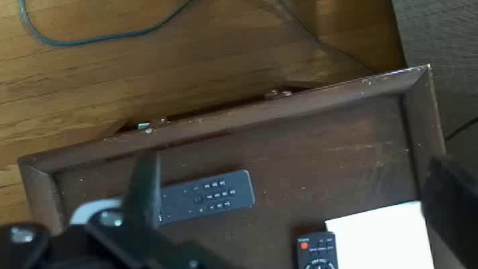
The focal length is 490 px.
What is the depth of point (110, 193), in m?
0.619
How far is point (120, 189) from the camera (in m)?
0.619
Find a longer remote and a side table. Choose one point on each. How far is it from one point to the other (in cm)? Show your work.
Longer remote: pixel (317, 257), depth: about 60.9 cm
Side table: pixel (334, 140), depth: about 62.1 cm
Gap across the image: about 14.5 cm
Depth gap = 62.1 - 60.9 = 1.2 cm
Distance = sqrt(gap across the image^2 + depth gap^2) = sqrt(14.5^2 + 1.2^2) = 14.5 cm
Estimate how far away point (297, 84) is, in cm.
128.1
